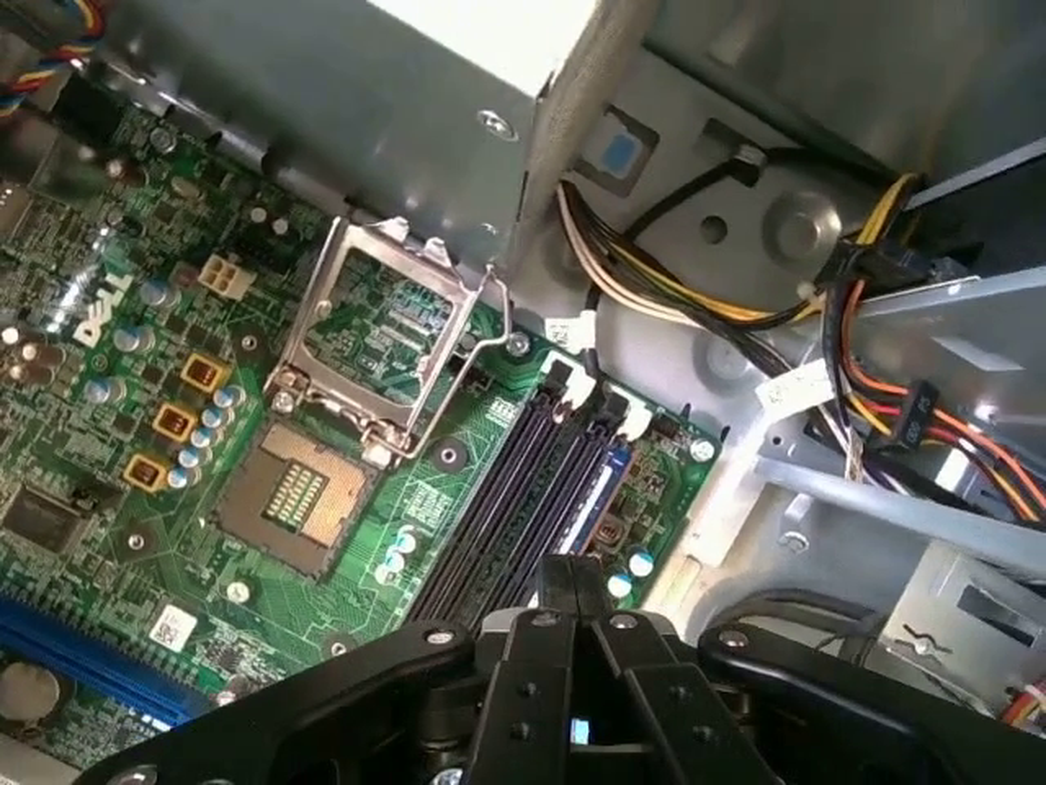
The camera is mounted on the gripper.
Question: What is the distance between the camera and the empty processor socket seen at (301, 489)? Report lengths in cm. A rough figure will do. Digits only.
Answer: 21

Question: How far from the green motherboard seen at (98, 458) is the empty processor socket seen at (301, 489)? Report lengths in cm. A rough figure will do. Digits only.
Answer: 7

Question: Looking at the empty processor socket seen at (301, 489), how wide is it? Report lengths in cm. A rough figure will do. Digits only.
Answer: 4

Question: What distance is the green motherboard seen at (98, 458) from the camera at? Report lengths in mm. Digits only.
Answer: 209

